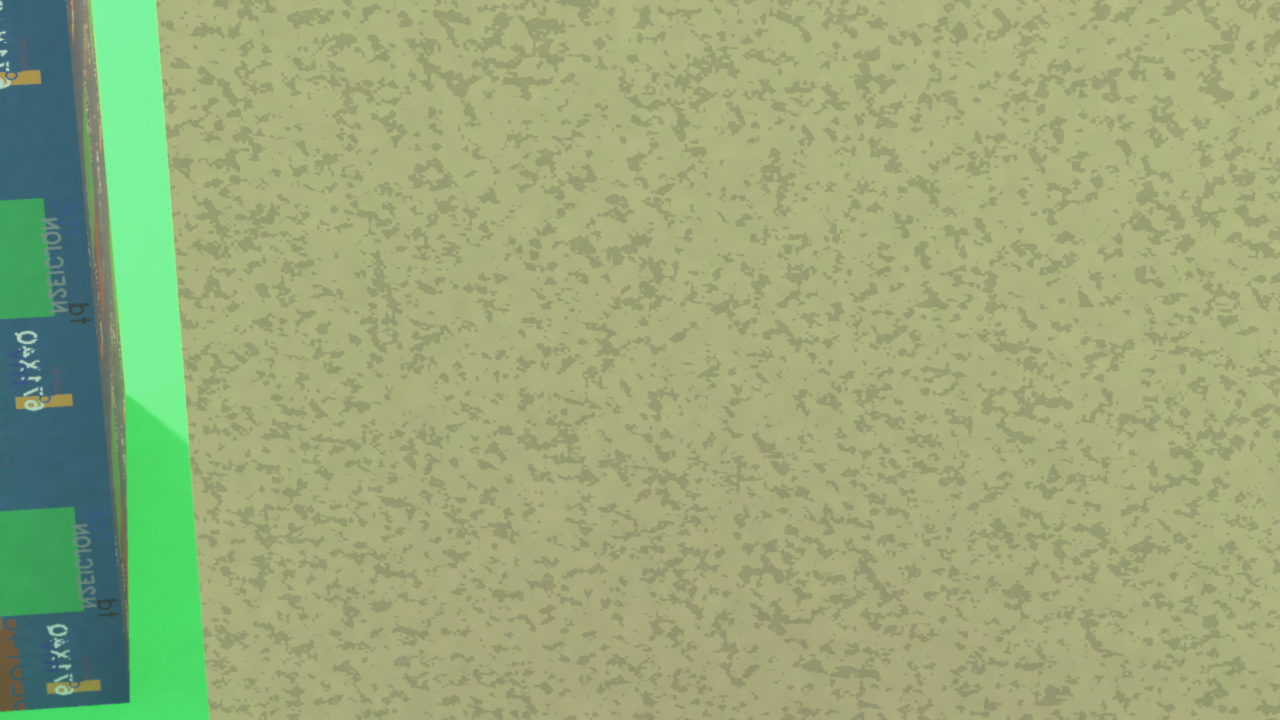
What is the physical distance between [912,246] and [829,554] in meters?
0.04

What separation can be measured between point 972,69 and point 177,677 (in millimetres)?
192

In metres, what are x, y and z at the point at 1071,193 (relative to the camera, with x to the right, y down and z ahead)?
(0.046, -0.018, 0.397)

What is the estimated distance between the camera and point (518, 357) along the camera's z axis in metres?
0.42

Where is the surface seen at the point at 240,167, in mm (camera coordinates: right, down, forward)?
(-44, -21, 409)

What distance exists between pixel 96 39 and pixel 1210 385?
0.31 meters

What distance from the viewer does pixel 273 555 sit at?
1.450ft

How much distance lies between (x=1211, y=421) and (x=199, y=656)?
0.597 feet

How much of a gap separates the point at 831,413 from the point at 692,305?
0.02 m

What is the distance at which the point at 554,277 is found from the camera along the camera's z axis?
1.353 feet

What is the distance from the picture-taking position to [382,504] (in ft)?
1.43

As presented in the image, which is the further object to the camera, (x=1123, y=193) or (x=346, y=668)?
(x=346, y=668)

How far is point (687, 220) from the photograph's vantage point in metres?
0.41

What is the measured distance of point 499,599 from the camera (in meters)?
0.44

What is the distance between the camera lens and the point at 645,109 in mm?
397

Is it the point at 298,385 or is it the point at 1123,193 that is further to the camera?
the point at 298,385

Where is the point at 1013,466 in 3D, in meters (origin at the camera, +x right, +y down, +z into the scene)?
(0.042, 0.012, 0.420)

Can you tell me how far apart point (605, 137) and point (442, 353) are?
3.6 centimetres

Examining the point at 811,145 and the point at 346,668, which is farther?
the point at 346,668

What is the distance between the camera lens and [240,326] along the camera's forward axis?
1.384ft

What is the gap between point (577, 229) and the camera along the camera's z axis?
0.41m
